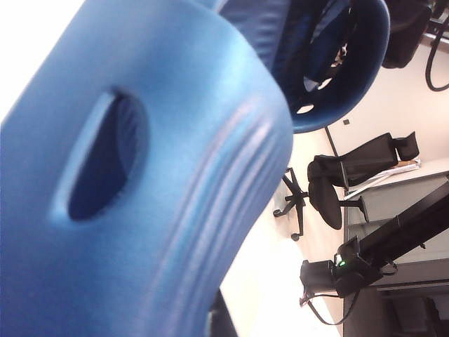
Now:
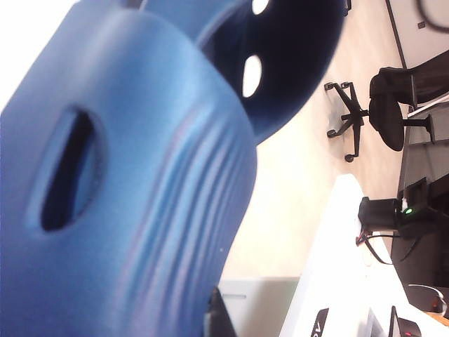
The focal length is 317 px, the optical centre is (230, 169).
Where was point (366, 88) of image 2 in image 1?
[304, 173]
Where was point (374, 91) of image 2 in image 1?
[311, 175]
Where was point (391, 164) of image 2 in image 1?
[334, 243]
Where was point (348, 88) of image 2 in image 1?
[289, 172]
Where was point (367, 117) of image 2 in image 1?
[307, 198]
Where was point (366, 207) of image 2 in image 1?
[306, 269]
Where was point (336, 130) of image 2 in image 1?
[281, 210]
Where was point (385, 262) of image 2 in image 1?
[328, 323]
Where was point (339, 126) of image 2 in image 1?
[283, 206]
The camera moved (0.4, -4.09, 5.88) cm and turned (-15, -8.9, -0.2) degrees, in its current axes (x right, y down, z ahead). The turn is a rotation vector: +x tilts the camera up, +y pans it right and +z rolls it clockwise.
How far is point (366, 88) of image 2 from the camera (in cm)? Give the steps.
Match in image 1: (304, 173)
Lens distortion: small
Without the rotation = (304, 173) rotated by (15, 8.9, 0.2) degrees = (362, 87)
Disparity in x = 362 - 366 = -4 px, too small to triangulate
Depth by eye: about 365.9 cm
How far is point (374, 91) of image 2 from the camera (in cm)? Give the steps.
Match in image 1: (311, 175)
Lens distortion: small
Without the rotation = (311, 175) rotated by (15, 8.9, 0.2) degrees = (370, 89)
Disparity in x = 370 - 374 = -4 px, too small to triangulate
Depth by eye: about 263.2 cm
